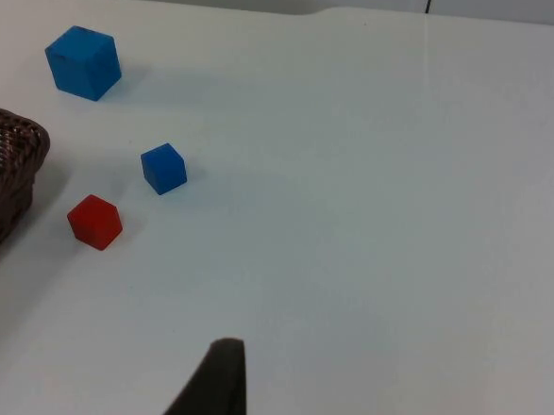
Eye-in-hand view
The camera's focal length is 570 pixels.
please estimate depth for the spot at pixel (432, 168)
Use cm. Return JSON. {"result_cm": 55.0}
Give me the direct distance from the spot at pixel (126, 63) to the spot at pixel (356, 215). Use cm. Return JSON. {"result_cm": 32.4}
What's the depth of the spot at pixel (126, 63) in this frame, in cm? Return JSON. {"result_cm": 65.0}
